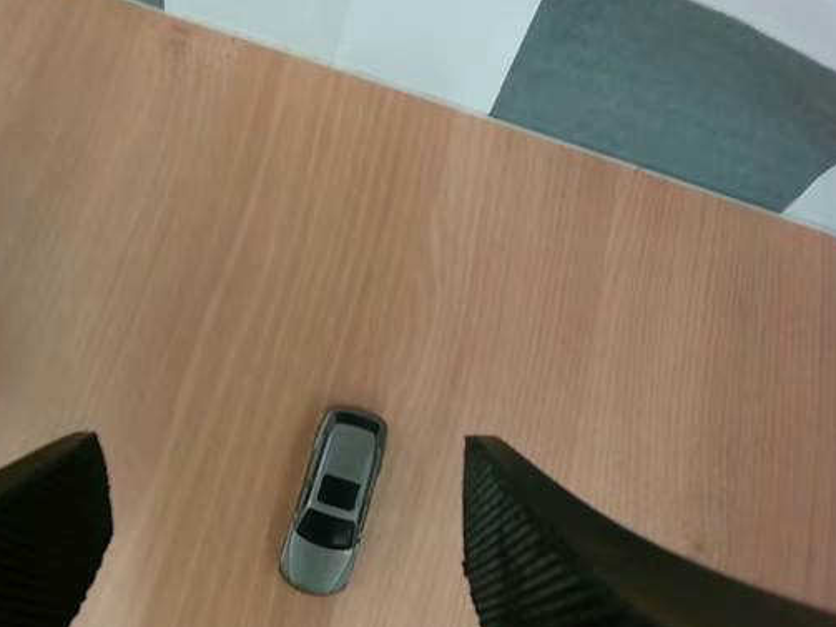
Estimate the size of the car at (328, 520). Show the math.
True size ≈ 6.7 cm
Edge pixels: (308, 592), (361, 409)
Size in pixels = sqrt((361 - 308)^2 + (592 - 409)^2) = 191 px
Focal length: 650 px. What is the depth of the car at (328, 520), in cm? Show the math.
Depth = focal length * true size / size in pixels = 650 * 6.7 / 191 = 22.8 cm
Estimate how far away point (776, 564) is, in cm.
27.0
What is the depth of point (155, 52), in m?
0.285
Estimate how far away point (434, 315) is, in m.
0.275
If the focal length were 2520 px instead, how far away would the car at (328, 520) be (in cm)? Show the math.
Depth = focal length * true size / size in pixels = 2520 * 6.7 / 191 = 88.4 cm
